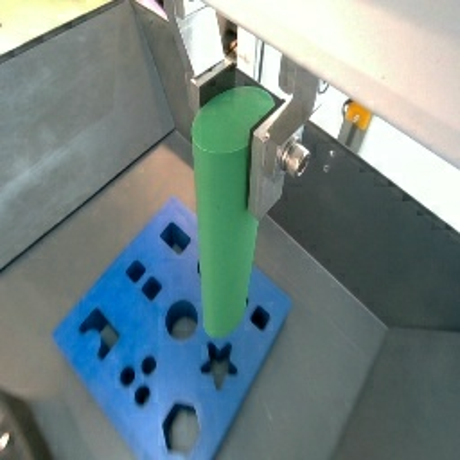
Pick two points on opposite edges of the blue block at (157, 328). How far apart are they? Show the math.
Real size ≈ 23.0 cm
Opposite edges: (99, 278), (242, 401)
Apparent size = √((242 - 99)² + (401 - 278)²) = 189 px
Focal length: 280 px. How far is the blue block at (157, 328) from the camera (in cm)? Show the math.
Depth = focal length · real size / apparent size = 280 · 23.0 / 189 = 34.1 cm
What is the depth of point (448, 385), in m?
0.325
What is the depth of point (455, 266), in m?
0.337
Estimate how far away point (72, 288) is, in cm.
43.9
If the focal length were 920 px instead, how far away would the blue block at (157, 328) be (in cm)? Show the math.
Depth = focal length · real size / apparent size = 920 · 23.0 / 189 = 112.0 cm
